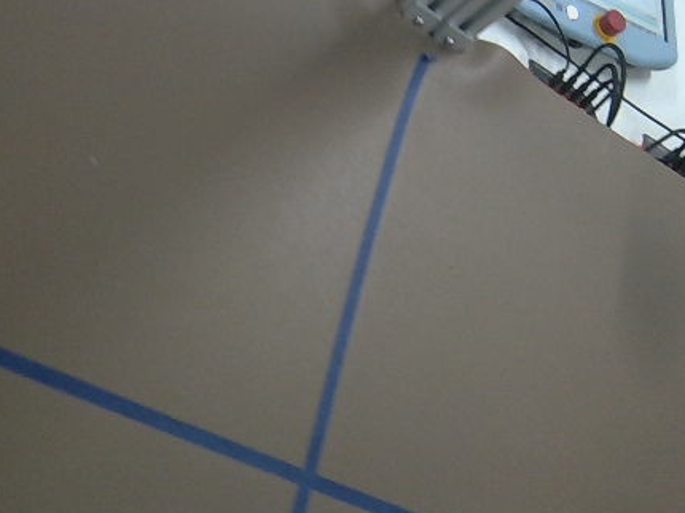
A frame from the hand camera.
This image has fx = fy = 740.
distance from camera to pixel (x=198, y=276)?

approximately 48.5cm

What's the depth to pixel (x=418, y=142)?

approximately 59.7cm

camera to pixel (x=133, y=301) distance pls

approximately 46.1cm

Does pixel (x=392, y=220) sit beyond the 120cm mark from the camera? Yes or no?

no

